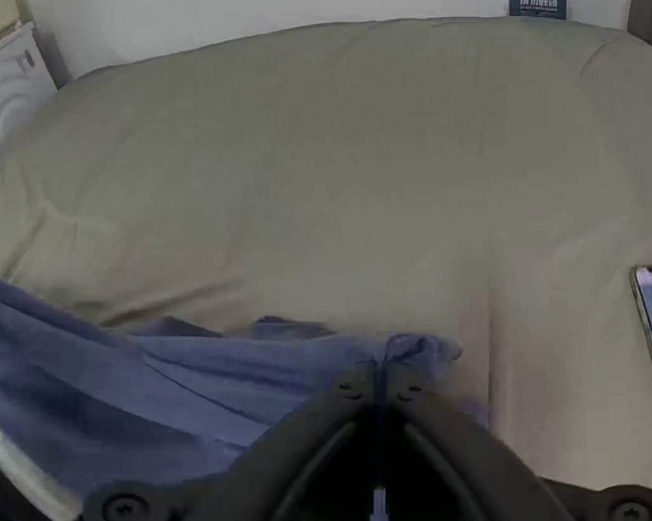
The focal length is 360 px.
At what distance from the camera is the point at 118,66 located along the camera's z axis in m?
1.142

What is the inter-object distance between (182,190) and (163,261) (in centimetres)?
12.1

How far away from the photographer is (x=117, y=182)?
0.517 m

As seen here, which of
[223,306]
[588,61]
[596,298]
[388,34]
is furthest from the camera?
[388,34]

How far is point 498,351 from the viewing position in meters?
0.255

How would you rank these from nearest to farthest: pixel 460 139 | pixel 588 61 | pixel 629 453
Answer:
pixel 629 453 → pixel 460 139 → pixel 588 61

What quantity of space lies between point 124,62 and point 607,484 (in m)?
1.718

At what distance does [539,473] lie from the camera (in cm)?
19.4

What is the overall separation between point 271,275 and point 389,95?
0.357m

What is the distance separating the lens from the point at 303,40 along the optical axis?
0.811 meters

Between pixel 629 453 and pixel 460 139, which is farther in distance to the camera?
pixel 460 139

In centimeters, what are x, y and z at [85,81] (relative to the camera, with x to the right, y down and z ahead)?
(-95.4, -62.7, 108.2)

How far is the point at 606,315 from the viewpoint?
0.241 meters

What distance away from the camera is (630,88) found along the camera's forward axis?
1.320 ft

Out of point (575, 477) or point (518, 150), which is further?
point (518, 150)

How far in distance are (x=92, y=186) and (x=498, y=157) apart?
0.622m

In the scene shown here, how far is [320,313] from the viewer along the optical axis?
1.025 feet

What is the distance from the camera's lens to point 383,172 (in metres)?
0.404

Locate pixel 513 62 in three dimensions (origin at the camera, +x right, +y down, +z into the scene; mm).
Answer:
(341, -365, 532)

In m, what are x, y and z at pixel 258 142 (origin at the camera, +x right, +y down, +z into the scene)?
(-0.101, -0.168, 0.499)

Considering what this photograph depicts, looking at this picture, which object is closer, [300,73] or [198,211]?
[198,211]

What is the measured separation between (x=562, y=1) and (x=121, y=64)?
1.612 metres

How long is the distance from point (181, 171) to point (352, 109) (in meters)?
0.272
